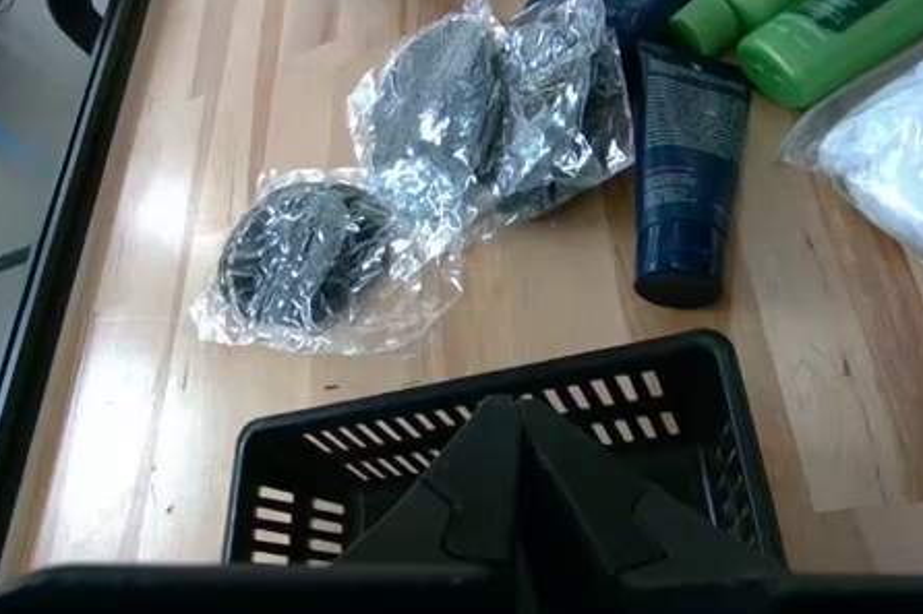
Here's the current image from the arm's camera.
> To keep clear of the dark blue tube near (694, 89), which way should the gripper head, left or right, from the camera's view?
left
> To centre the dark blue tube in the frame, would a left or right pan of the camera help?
right
